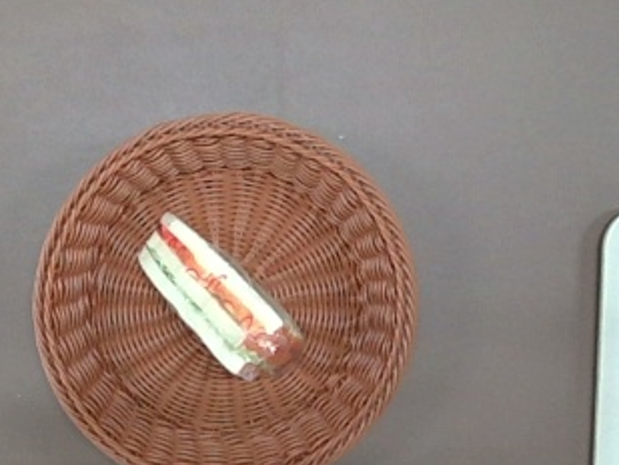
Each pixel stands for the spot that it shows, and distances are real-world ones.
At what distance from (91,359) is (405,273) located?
0.798ft

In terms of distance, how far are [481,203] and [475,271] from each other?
0.177ft

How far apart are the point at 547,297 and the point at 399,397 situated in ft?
0.472

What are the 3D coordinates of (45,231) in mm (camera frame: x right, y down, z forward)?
(-207, -1, 596)

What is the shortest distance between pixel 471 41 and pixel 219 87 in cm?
19.7

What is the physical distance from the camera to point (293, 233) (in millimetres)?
609

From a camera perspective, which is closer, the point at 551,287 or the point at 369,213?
the point at 369,213

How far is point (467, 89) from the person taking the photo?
63.9 cm

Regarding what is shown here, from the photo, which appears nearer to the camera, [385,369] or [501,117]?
[385,369]

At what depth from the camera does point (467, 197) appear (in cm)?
64.3

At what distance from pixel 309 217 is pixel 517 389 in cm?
22.7

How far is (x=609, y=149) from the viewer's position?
0.656 m

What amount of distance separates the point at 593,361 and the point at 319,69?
326mm

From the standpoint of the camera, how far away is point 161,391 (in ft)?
1.957

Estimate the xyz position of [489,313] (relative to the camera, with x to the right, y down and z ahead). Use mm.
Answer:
(145, 67, 648)

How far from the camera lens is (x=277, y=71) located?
619 millimetres

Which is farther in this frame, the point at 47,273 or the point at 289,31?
the point at 289,31

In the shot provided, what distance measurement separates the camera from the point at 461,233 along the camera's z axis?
25.33 inches

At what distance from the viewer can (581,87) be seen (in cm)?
65.1

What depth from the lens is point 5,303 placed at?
1.942 feet

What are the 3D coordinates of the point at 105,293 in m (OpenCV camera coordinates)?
(-0.157, 0.046, 0.583)
